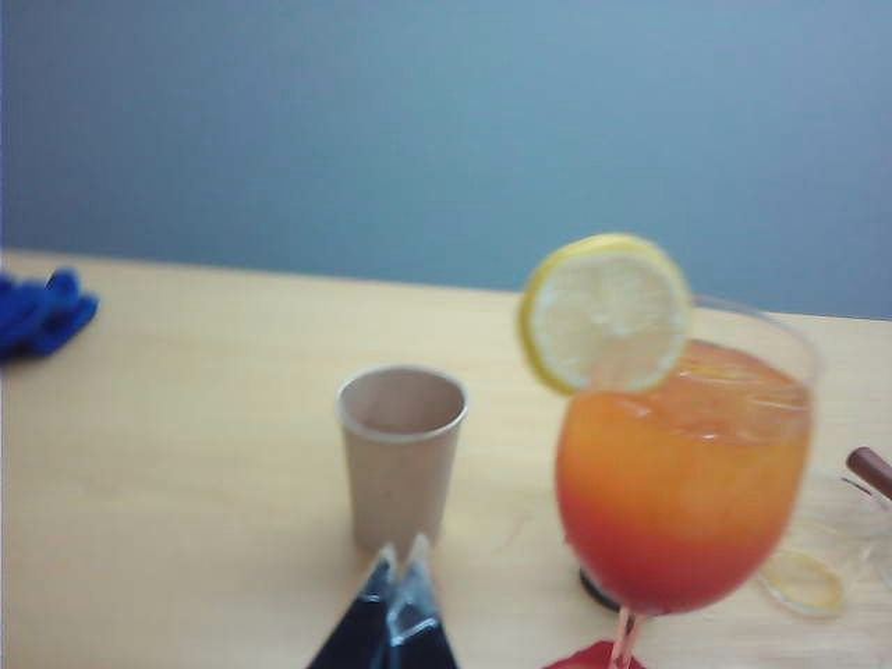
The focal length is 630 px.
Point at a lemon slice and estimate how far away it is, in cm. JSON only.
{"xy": [606, 314], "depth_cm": 19.0}
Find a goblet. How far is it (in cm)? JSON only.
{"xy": [683, 473], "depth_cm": 17.8}
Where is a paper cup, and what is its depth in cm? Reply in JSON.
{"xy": [402, 452], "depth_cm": 32.5}
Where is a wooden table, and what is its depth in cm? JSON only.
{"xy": [181, 460], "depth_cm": 43.8}
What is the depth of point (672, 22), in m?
0.616
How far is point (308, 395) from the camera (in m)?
0.523
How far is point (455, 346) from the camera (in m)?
0.618
